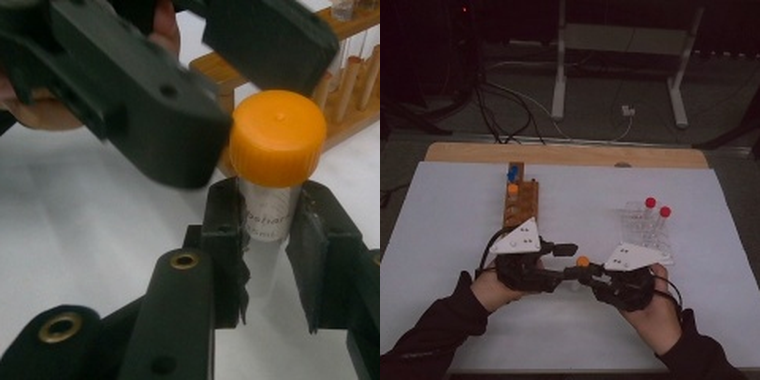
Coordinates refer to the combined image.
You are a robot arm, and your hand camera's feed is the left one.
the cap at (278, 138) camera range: 5.7 centimeters.
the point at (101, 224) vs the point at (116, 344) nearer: The point at (116, 344).
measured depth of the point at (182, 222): 25.4 centimeters.
